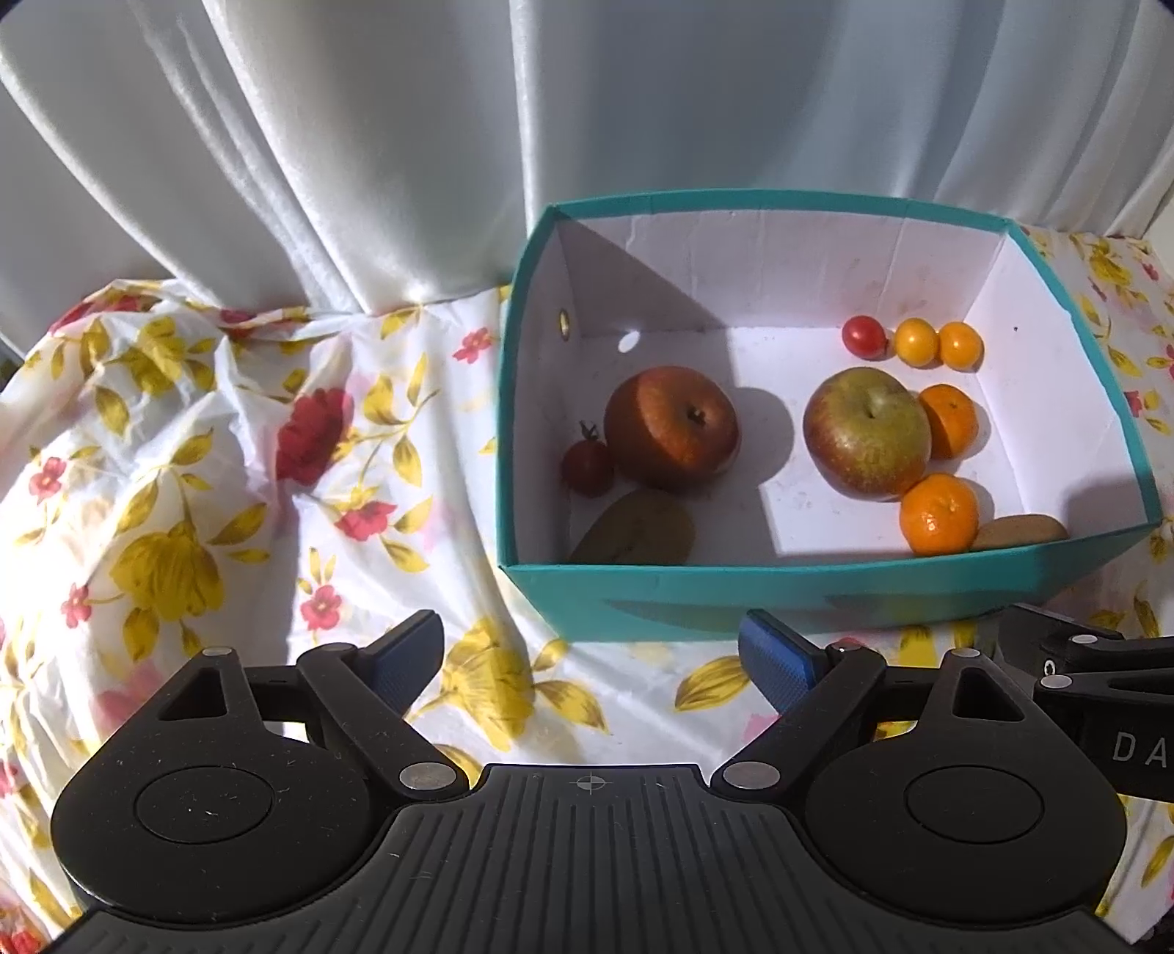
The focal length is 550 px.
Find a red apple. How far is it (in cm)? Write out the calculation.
Location: (672, 426)
Edge pixels: (642, 371), (701, 489)
Apparent span = √((701 - 642)² + (489 - 371)²) = 132 px
True span ≈ 6.4 cm
Distance from the camera = focal length × true span / apparent span = 550 × 6.4 / 132 = 26.7 cm
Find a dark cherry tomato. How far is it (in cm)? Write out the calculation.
Location: (587, 465)
Edge pixels: (568, 450), (614, 473)
Apparent span = √((614 - 568)² + (473 - 450)²) = 51 px
True span ≈ 2.7 cm
Distance from the camera = focal length × true span / apparent span = 550 × 2.7 / 51 = 29.1 cm
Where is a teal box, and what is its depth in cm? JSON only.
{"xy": [807, 595], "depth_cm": 17.8}
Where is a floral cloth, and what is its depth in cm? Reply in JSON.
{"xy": [221, 475], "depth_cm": 29.6}
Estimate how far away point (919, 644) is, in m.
0.23
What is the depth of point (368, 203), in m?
0.30
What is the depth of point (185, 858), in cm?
3.7
